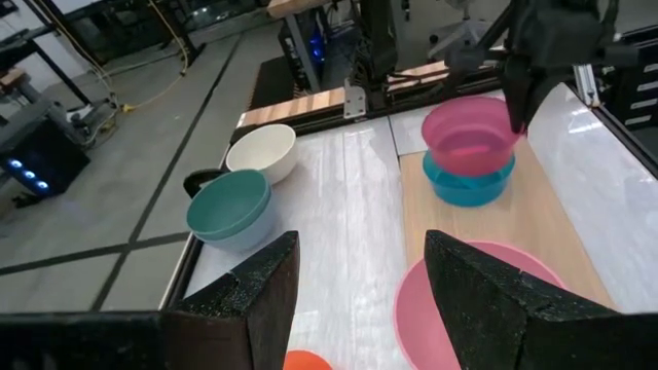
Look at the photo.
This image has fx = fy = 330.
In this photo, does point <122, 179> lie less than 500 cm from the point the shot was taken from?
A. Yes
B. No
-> A. Yes
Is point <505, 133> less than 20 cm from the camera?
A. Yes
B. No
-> B. No
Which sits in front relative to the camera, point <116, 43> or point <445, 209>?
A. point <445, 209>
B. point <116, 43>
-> A. point <445, 209>
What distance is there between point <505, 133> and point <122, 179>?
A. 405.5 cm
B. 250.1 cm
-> B. 250.1 cm
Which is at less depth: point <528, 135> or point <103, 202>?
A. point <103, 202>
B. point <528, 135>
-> B. point <528, 135>
